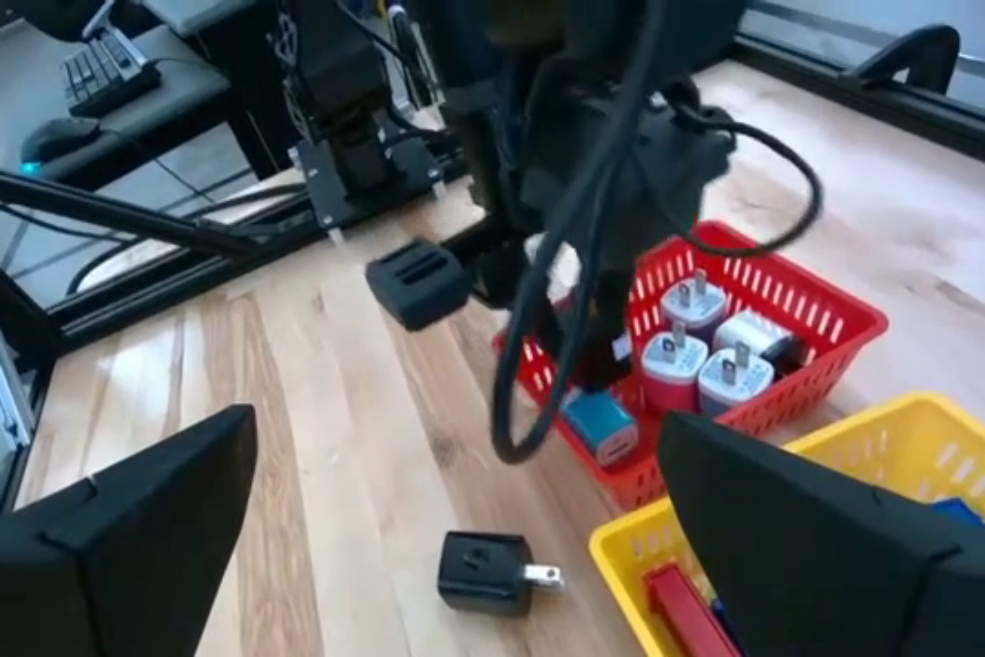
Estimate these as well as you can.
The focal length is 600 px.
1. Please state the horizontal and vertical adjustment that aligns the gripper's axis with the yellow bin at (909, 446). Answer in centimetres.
Right: 19.8 centimetres and down: 7.4 centimetres.
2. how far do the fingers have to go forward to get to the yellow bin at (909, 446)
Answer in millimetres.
117 millimetres.
